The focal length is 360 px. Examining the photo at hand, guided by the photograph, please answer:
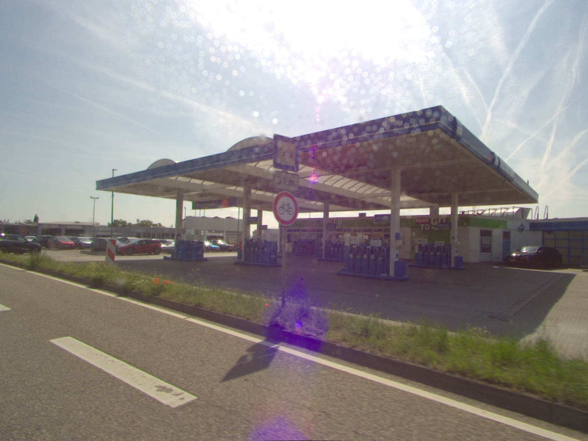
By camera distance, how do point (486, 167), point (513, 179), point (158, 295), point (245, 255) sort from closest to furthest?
point (158, 295), point (486, 167), point (513, 179), point (245, 255)

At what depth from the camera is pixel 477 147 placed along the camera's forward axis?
14.1 metres

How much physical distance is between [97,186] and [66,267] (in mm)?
17427

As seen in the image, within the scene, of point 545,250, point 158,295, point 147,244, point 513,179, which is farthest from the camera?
point 147,244

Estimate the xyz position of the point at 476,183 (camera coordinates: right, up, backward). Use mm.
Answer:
(10223, 2011, -19970)

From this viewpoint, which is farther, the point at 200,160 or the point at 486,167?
the point at 200,160

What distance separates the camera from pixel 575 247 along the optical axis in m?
28.8

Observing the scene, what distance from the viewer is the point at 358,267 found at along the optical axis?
1765 centimetres

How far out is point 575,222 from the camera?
1133 inches

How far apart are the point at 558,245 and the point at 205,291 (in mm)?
33180

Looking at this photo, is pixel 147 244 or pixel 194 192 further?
pixel 147 244

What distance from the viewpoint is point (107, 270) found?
10734 millimetres

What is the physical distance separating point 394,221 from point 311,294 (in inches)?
278

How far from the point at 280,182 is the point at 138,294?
1435cm

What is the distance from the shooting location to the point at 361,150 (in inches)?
558

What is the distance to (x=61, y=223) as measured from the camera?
76.4m

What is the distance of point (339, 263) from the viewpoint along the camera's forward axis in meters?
26.9

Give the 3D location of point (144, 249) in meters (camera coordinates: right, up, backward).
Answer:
(-14.92, -2.80, -36.46)

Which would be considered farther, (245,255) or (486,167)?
(245,255)

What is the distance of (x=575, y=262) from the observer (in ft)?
94.3

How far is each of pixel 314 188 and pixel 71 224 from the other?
7160 centimetres

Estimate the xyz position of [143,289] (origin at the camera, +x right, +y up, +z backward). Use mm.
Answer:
(-3453, -1513, -8354)

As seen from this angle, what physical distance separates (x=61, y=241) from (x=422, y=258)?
40549mm
